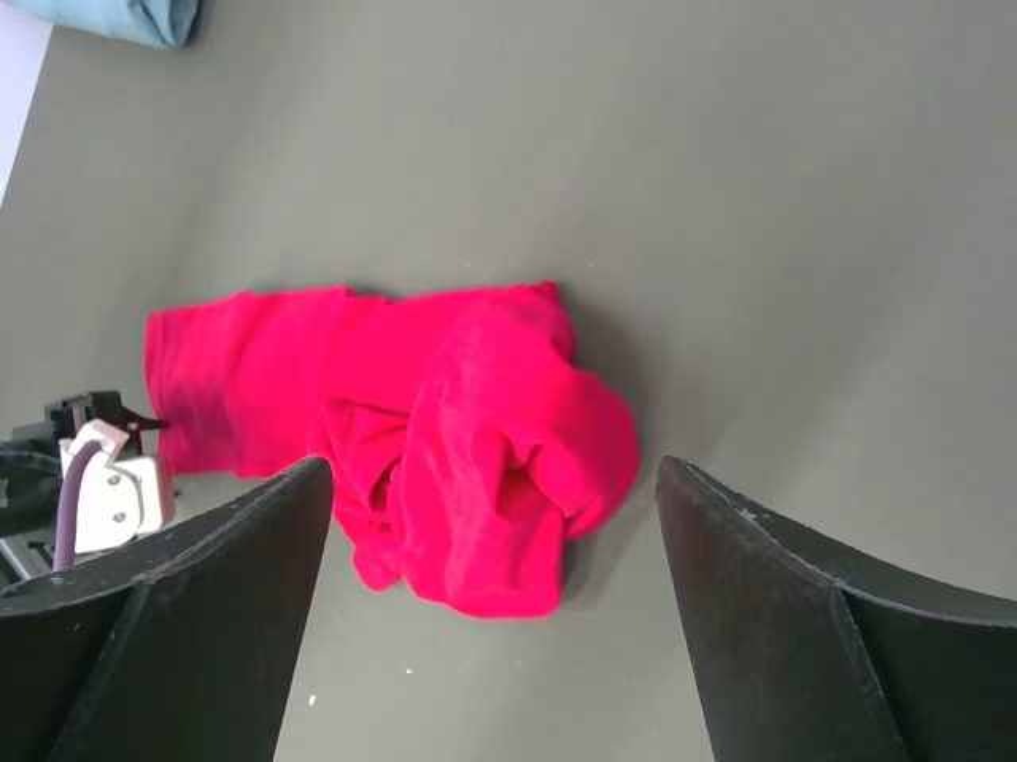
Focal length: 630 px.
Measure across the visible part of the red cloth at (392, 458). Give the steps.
True size ≈ 16.8 cm
Edges: (389, 301), (395, 580)
Apparent size = √((395 − 389)² + (580 − 301)²) = 279 px
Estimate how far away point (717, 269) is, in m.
0.305
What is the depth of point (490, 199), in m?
0.360
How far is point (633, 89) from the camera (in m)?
0.321
